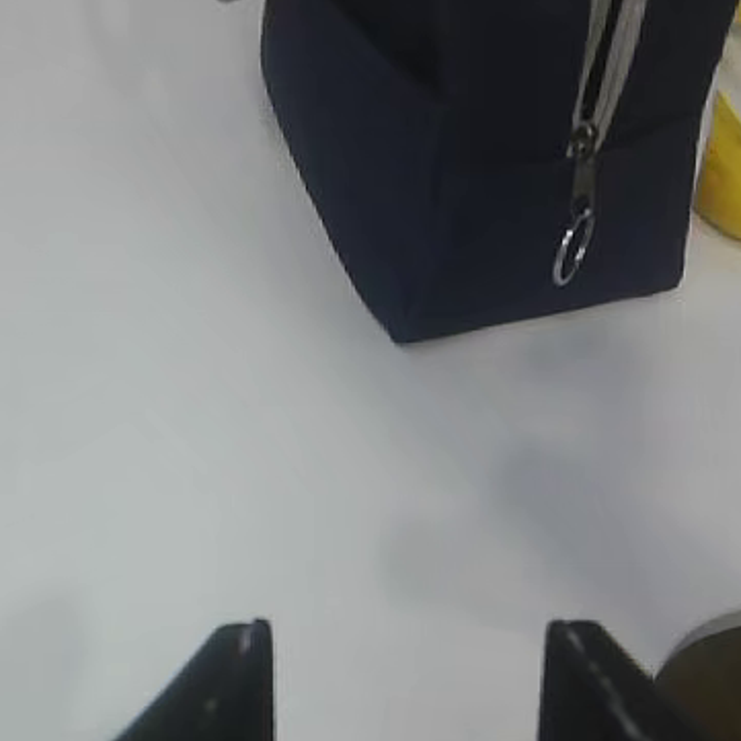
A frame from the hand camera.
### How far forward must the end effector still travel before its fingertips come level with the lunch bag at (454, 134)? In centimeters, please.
27.0 centimeters

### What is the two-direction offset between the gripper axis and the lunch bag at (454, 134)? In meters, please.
right: 0.019 meters; up: 0.041 meters

